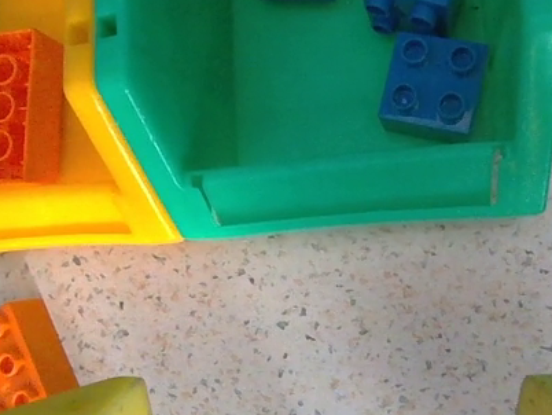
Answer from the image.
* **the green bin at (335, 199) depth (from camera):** 0.168 m
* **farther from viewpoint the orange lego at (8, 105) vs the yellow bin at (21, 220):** the orange lego
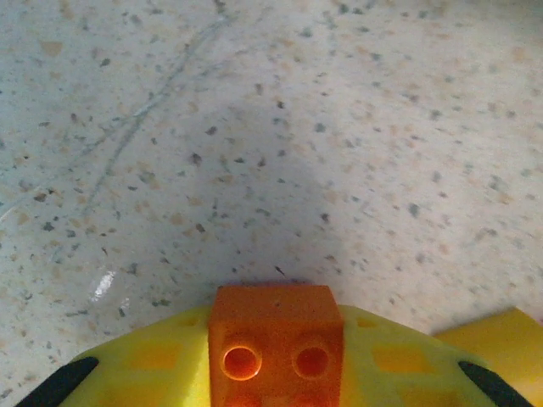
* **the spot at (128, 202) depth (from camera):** 0.092 m
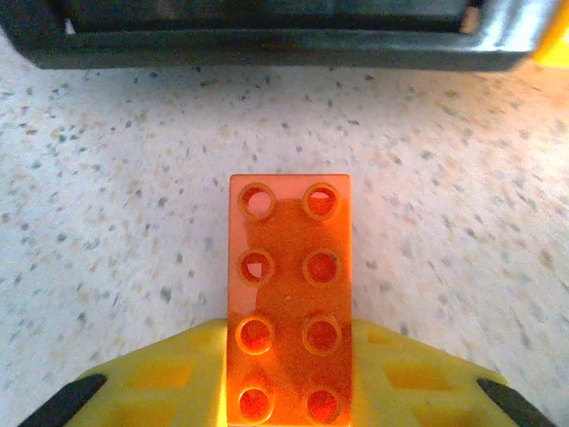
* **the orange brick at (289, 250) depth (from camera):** 0.089 m
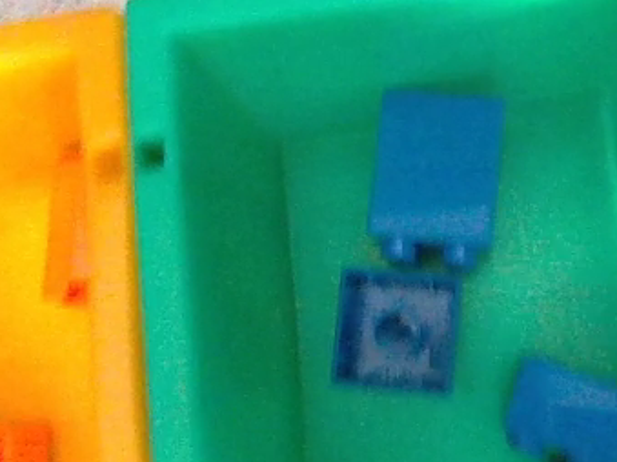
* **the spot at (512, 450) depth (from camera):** 0.191 m
